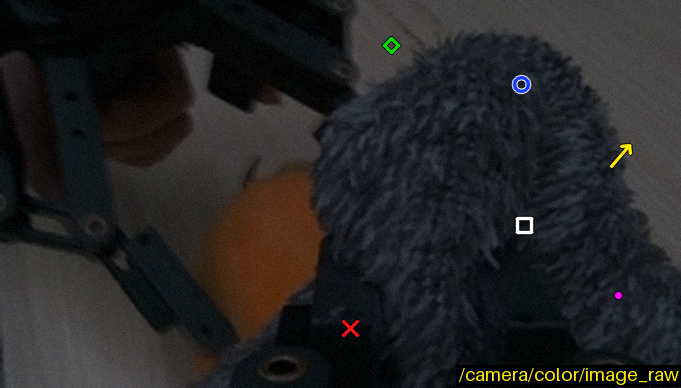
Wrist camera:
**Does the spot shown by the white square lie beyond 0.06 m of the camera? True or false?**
true

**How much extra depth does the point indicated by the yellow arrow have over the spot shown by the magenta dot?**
Close to 0.242 m.

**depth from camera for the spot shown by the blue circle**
I'd estimate 0.085 m.

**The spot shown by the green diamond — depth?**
Roughly 0.398 m.

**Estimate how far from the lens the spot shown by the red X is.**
The camera is 0.071 m from the spot shown by the red X.

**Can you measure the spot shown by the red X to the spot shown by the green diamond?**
roughly 0.347 m

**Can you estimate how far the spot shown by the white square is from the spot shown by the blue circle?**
Around 0.020 m, point to point.

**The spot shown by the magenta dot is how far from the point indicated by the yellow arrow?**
Close to 0.273 m.

